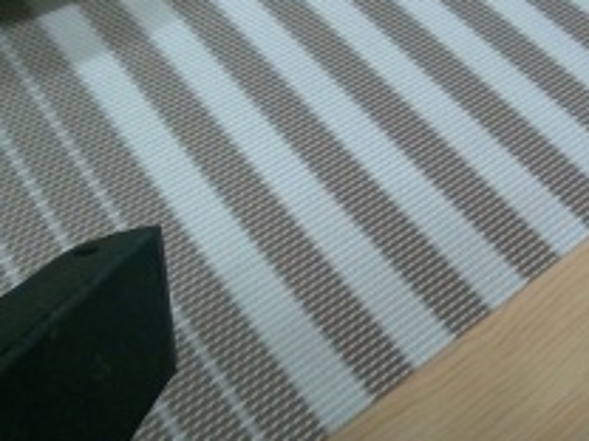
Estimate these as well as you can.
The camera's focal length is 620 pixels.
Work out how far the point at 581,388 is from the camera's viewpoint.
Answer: About 12.6 cm
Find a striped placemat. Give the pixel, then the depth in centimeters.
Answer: 276,148, 16.8 cm
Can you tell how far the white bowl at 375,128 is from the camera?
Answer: I can't find the white bowl in this picture.
